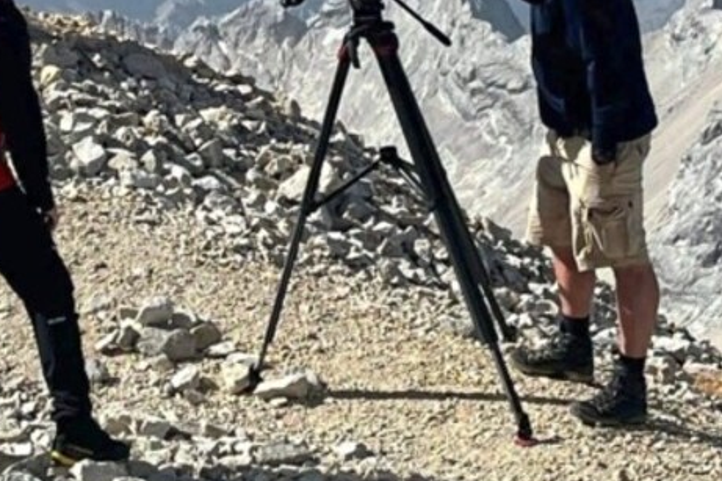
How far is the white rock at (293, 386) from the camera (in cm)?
763.3
